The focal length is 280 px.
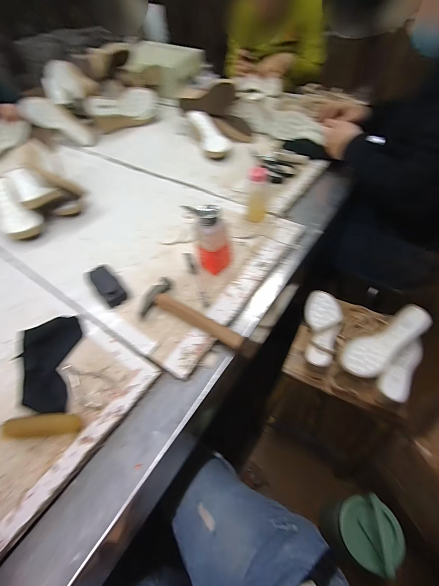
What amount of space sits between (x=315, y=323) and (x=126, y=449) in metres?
0.51

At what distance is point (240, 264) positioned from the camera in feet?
1.88

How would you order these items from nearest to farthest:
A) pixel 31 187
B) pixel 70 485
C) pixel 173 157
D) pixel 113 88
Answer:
pixel 70 485, pixel 31 187, pixel 173 157, pixel 113 88

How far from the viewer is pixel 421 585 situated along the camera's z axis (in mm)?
638

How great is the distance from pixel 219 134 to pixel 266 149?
0.567 ft

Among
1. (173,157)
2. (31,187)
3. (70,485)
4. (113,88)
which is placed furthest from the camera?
(113,88)

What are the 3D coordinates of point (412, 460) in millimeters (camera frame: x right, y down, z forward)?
(472, 411, 664)

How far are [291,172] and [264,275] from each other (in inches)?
14.85

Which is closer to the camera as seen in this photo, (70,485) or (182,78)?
(70,485)

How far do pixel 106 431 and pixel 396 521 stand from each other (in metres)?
0.81

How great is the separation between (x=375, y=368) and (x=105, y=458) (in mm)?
547

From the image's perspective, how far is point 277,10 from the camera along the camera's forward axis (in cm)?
112.7

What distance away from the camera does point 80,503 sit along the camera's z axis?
1.160 ft

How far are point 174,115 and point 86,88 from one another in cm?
29.8

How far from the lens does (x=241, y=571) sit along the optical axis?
0.41 meters

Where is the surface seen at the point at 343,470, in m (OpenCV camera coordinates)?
(0.401, 0.574, 0.875)

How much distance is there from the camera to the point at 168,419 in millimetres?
410

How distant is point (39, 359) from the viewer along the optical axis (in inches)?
18.04

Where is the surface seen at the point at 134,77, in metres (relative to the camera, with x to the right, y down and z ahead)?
(-0.324, -0.826, 1.083)

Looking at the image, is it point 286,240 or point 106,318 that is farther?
point 286,240

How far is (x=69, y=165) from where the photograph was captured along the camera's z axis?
2.865 ft

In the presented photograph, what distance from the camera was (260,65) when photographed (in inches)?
44.07
